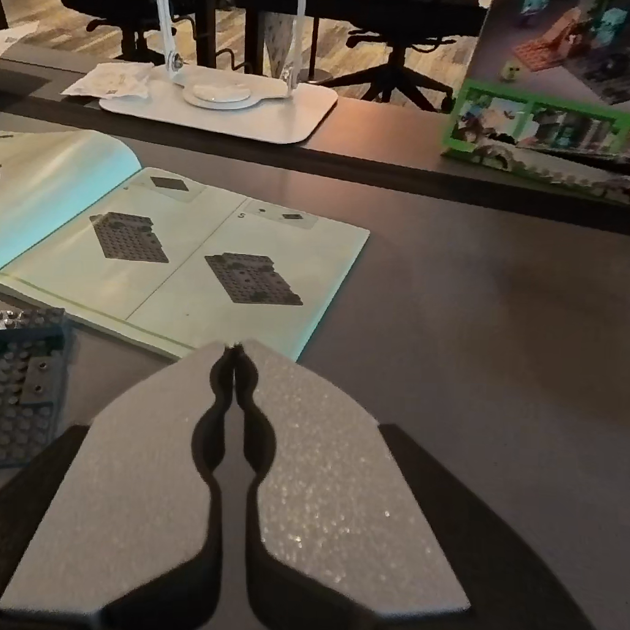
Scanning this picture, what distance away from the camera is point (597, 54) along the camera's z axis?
429 millimetres

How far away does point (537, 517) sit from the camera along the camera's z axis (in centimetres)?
22.1

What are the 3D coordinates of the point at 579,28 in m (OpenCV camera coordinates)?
(0.181, -0.200, 0.427)

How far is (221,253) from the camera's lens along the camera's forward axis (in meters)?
0.337

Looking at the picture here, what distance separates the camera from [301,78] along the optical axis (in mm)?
2829

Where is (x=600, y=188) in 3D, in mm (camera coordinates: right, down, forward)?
(220, -94, 460)

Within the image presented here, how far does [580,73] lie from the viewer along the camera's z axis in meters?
0.438

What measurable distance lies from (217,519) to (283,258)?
0.279 meters

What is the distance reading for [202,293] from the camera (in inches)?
11.89

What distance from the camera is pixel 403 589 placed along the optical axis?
0.065 meters

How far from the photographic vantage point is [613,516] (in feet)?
0.746

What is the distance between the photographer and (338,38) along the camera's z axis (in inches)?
140.48

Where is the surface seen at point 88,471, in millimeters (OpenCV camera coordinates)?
(-39, 27, 76)

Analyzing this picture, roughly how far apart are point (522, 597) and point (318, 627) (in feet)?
0.089
